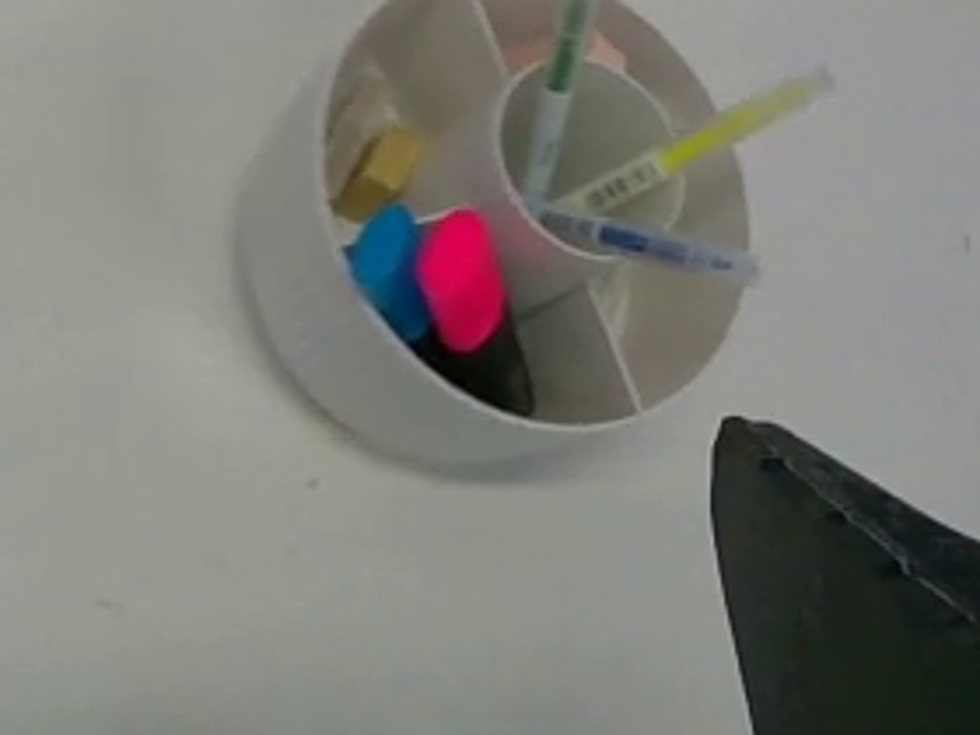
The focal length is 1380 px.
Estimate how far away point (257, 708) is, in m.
0.426
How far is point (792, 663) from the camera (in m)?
0.120
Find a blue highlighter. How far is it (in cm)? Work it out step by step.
Pixel: (383, 257)
Edge pixels: (381, 209), (392, 331)
Size in pixels = sqrt((392 - 381)^2 + (331 - 209)^2) = 122 px
True size ≈ 3.4 cm
Depth = focal length * true size / size in pixels = 1380 * 3.4 / 122 = 38.5 cm
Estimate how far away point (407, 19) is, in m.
0.426
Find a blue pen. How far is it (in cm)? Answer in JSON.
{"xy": [586, 229], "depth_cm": 38.9}
